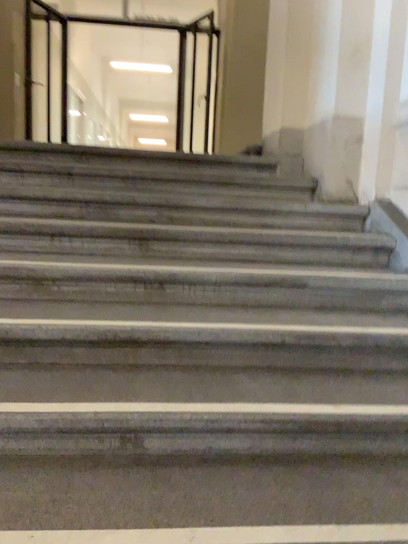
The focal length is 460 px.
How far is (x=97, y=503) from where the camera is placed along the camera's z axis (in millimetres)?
1063

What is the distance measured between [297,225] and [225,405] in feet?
4.43

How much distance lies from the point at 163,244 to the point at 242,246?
37 cm

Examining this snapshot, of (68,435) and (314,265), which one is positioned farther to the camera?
(314,265)

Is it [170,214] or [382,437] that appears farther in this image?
[170,214]

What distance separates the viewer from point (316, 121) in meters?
2.89

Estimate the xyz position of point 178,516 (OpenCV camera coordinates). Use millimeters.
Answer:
(-60, 558, 1034)

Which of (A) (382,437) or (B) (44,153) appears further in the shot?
(B) (44,153)

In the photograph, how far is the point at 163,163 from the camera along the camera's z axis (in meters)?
2.71

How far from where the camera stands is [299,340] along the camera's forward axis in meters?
1.57

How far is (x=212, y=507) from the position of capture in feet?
3.50

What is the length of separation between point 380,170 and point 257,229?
28.9 inches

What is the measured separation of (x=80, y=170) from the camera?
2588 millimetres

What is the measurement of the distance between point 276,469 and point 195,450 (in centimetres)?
23

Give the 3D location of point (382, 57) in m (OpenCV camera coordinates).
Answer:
(0.90, -1.08, 2.30)

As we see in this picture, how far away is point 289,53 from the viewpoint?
10.0ft

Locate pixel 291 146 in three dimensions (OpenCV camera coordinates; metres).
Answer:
(0.58, -0.84, 3.08)

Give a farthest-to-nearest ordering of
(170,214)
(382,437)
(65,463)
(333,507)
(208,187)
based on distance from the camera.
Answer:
(208,187) > (170,214) > (382,437) > (65,463) > (333,507)

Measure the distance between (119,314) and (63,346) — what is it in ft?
0.73

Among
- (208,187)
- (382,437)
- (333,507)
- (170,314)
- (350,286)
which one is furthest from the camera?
(208,187)

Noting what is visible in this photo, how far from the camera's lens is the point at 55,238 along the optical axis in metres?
2.07

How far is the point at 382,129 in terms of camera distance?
2.36m

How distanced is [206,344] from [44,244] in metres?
0.92
